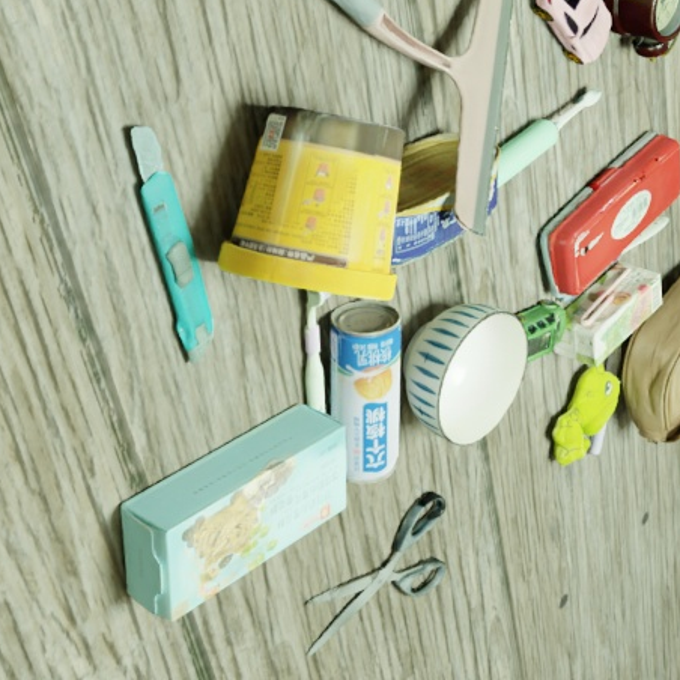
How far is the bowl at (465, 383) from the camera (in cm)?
114.6
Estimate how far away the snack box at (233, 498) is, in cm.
98.2
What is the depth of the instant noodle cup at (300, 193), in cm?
92.6
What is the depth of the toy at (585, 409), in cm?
139.1
